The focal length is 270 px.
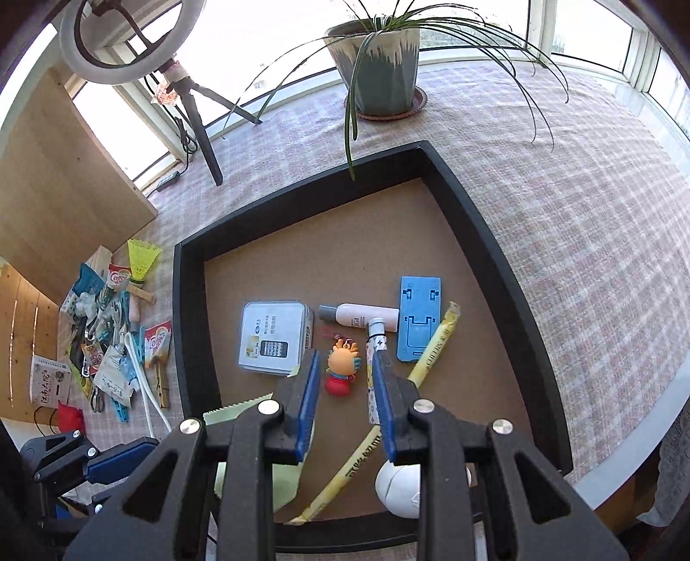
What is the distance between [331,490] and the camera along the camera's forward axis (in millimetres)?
187

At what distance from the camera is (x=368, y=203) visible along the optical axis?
287mm

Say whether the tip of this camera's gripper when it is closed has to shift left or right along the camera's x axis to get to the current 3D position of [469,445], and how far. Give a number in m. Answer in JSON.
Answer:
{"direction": "right", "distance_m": 0.035}

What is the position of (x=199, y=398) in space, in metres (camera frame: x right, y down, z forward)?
(-0.147, 0.111, 0.221)

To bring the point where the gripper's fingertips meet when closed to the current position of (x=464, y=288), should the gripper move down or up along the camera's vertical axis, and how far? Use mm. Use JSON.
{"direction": "up", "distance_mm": 35}

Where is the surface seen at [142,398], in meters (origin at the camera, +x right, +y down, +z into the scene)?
(-0.293, 0.160, 0.274)

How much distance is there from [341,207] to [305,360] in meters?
0.222

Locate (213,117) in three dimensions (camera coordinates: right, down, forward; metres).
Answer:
(-0.272, -0.350, 0.414)

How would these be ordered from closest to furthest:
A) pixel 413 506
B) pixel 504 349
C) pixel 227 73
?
1. pixel 413 506
2. pixel 504 349
3. pixel 227 73

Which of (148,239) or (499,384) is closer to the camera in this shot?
(499,384)

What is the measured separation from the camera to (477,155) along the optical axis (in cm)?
28.2

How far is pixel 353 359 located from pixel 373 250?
0.112m

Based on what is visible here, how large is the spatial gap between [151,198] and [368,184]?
46.5 centimetres

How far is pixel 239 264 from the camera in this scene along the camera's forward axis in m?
0.299

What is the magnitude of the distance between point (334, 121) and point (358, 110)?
0.137 feet

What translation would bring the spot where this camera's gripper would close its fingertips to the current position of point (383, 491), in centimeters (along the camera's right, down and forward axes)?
(2.6, 11.0, 1.9)

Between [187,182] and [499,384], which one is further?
[187,182]

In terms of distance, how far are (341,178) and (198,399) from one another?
0.271m

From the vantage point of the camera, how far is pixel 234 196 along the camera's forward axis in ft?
1.137

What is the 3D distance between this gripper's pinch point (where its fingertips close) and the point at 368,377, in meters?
0.099

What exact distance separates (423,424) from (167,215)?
1.608 ft

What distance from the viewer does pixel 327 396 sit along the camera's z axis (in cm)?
22.7

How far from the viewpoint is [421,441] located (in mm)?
67

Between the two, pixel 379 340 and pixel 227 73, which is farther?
pixel 227 73

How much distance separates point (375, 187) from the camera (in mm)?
283

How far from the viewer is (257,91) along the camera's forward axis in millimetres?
398

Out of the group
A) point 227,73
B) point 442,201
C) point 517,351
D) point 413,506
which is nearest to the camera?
point 413,506
